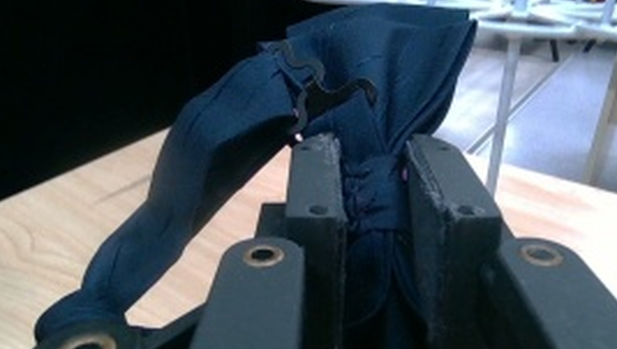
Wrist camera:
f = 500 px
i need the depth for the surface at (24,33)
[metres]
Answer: I'd estimate 1.092 m.
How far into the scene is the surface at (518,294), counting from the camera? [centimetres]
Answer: Somewhere near 6.3 cm.
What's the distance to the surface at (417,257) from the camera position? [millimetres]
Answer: About 91 mm from the camera.
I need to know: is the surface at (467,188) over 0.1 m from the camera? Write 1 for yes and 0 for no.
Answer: 0
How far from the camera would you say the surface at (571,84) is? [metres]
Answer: About 2.544 m from the camera.
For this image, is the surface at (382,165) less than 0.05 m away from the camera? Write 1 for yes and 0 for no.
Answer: 0
